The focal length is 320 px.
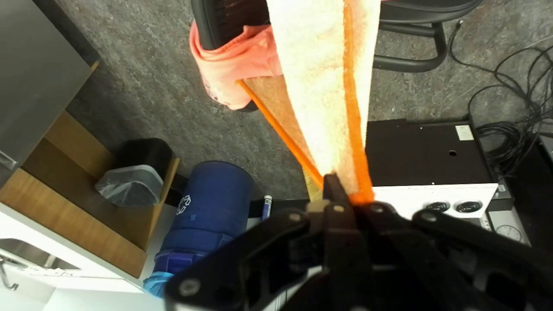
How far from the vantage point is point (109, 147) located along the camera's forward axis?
2349 millimetres

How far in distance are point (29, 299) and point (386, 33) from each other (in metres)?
2.37

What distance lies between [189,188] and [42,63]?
1.13 metres

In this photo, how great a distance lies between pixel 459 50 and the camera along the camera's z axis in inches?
55.53

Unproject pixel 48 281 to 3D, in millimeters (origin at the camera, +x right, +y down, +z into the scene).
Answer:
(-1353, 744, 1871)

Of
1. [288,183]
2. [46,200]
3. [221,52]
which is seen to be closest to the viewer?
[221,52]

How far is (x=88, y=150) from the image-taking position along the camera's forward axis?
2200mm

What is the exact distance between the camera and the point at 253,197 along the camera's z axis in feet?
8.64

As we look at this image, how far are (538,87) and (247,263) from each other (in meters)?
1.91

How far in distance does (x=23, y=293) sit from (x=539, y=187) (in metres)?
2.79

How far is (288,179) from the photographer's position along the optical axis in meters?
2.38

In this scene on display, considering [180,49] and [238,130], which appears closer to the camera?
[180,49]

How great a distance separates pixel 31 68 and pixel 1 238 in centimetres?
79.7

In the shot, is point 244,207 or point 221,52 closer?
point 221,52

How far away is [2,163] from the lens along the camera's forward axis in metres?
1.17

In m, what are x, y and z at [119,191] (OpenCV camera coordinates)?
(-1.024, 0.234, 2.053)

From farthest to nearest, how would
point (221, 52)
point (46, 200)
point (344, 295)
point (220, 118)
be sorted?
point (220, 118) → point (46, 200) → point (221, 52) → point (344, 295)

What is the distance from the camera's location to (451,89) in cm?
157.3

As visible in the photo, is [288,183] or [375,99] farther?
[288,183]

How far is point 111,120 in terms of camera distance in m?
2.11

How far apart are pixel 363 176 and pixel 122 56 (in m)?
1.84

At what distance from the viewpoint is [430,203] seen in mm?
1541

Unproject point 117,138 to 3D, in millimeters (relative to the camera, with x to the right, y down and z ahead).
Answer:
(-1138, -128, 2250)
